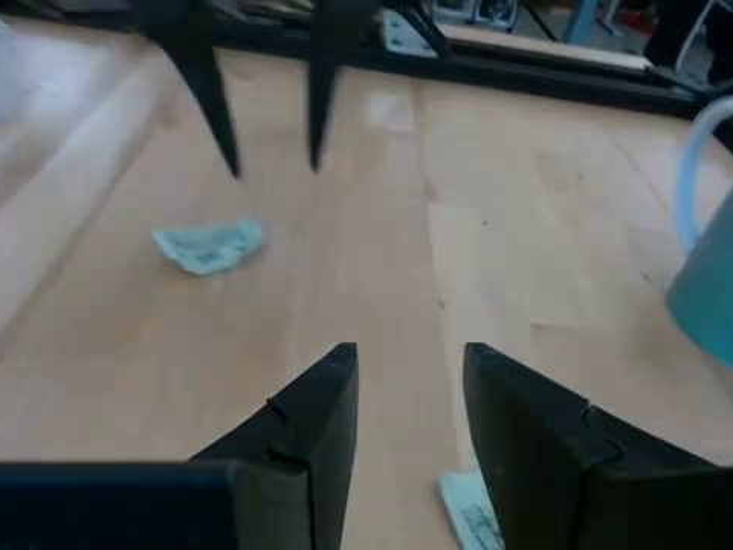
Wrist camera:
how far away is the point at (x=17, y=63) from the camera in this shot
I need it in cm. 34.8
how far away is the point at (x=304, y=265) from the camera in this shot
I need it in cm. 26.4
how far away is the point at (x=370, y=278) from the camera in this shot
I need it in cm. 26.3
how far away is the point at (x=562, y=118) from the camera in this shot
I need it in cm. 45.9
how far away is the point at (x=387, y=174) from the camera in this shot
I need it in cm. 34.1
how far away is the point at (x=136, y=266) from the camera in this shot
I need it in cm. 24.4
